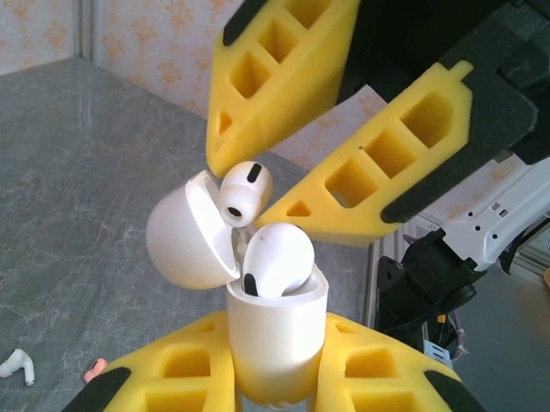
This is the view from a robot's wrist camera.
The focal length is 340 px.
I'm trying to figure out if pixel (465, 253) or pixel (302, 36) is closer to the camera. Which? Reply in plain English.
Of pixel (465, 253) and pixel (302, 36), nearest the camera position is pixel (302, 36).

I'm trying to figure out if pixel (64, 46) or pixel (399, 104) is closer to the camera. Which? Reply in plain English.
Of pixel (64, 46) and pixel (399, 104), nearest the camera position is pixel (399, 104).

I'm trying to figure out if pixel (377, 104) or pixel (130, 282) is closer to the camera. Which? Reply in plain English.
Of pixel (377, 104) and pixel (130, 282), nearest the camera position is pixel (130, 282).

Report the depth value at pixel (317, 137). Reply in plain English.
Along the camera's viewing axis, pixel (317, 137) is 72.5 centimetres out.

